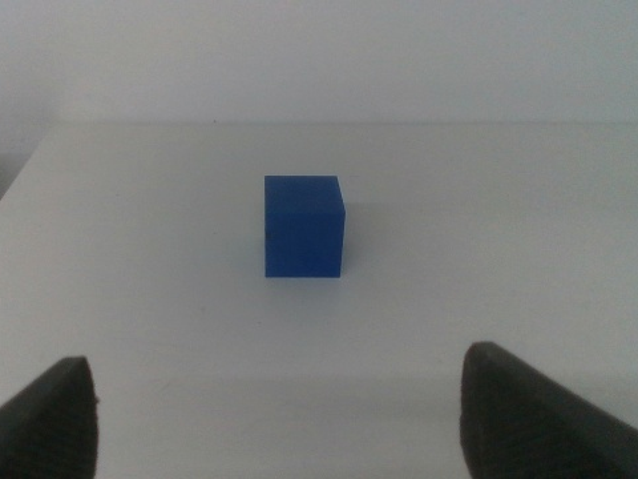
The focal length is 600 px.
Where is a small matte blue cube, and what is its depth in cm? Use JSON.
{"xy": [305, 204], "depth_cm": 37.5}
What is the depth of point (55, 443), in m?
0.098
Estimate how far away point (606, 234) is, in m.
0.448
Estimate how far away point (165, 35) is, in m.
0.581
